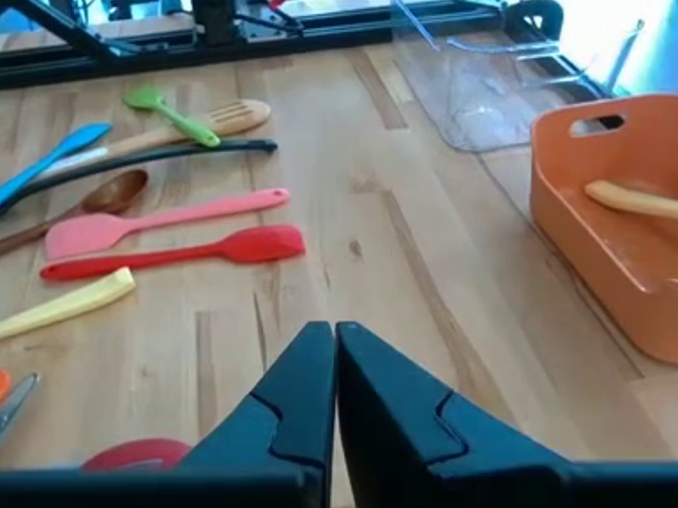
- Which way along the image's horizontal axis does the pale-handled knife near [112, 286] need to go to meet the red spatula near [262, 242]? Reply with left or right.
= right
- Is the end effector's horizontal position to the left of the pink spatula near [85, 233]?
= No
